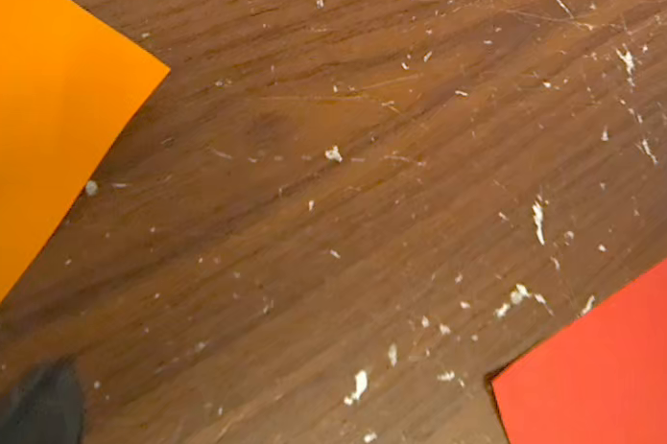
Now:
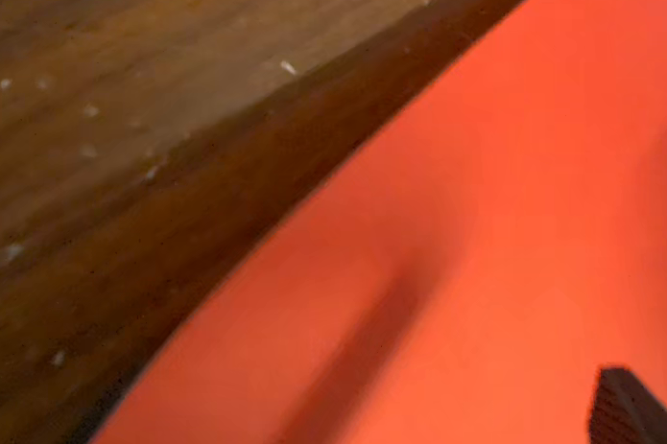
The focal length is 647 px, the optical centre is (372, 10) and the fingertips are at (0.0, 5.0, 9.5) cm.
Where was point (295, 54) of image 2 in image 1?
[338, 246]
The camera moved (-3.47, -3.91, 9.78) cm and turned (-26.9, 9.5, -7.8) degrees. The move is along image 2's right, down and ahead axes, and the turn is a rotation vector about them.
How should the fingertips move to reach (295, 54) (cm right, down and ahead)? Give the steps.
Match in image 1: (338, 246)
Lens distortion: small, but non-square pixels can throw off triangulation
Estimated depth ≈ 10.5 cm
Right of the camera = (x - centre x) × depth / focal length = (295 - 372) × 10.5 / 647 = -1.2 cm
Down from the camera = (y - centre y) × depth / focal length = (54 - 10) × 10.5 / 647 = 0.7 cm
Offset = (right, down, depth) - fingertips = (-1.2, 0.7, 10.5) - (0.0, 5.0, 9.5) = (-1.2, -4.3, 1.0) cm
Would closing now pinch that exact spot? no
